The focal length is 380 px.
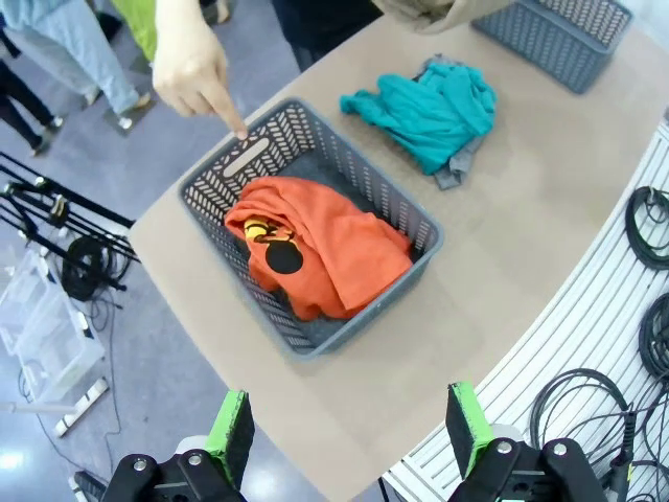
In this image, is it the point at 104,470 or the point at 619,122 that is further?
the point at 104,470

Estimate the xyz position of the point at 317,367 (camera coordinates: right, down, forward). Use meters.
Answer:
(-0.033, 0.139, 0.523)

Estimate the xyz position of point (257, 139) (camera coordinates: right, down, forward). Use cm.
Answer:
(-12.1, -19.0, 52.2)

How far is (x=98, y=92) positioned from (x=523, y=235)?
271.3 cm

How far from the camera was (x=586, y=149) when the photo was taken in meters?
0.543

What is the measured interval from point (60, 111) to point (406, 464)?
3.067 m

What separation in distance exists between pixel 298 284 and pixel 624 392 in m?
0.650

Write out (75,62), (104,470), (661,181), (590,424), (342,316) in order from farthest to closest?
1. (75,62)
2. (104,470)
3. (661,181)
4. (590,424)
5. (342,316)

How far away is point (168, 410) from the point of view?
4.736ft

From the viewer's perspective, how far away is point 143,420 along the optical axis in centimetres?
144.3

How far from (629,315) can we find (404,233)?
0.511m

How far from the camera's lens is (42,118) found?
74.92 inches

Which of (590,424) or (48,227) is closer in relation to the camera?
(590,424)

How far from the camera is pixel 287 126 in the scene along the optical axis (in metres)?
0.540

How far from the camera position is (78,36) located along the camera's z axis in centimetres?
121.5

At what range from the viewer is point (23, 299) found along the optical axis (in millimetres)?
1641

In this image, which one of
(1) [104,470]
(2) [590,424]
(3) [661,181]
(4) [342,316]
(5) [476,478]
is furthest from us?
(1) [104,470]

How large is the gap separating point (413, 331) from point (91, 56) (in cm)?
194.1

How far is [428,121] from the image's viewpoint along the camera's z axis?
1.771 ft

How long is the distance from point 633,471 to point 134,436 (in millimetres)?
1814

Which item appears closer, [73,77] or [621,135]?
[621,135]

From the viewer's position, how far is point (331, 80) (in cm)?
64.9

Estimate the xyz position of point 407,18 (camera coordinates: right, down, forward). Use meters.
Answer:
(0.075, -0.283, 0.357)
